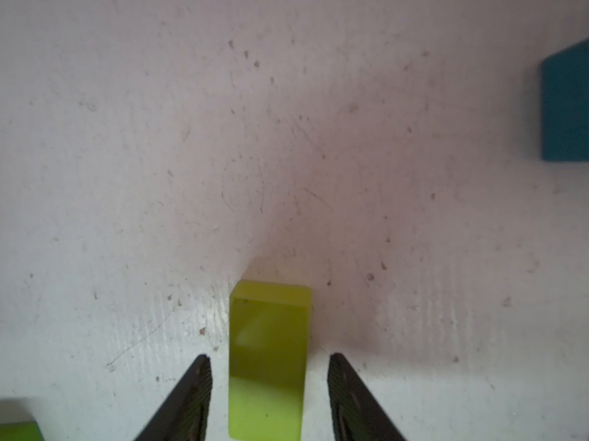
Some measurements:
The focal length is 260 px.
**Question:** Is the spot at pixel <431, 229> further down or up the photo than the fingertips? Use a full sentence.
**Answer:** The spot at pixel <431, 229> is further up in the photo.

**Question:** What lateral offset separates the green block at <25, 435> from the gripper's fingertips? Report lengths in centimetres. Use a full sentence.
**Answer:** Seen from the wrist camera, the green block at <25, 435> is offset from the fingertips by 13 centimetres left.

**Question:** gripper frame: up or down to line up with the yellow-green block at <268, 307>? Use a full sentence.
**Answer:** For pointing at the yellow-green block at <268, 307>, the required vertical shift in the gripper's own frame is up.

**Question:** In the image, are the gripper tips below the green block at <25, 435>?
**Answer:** No.

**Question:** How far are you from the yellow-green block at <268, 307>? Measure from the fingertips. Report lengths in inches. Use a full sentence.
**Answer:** From the end effector fingertips to the yellow-green block at <268, 307> it is 1 inch.

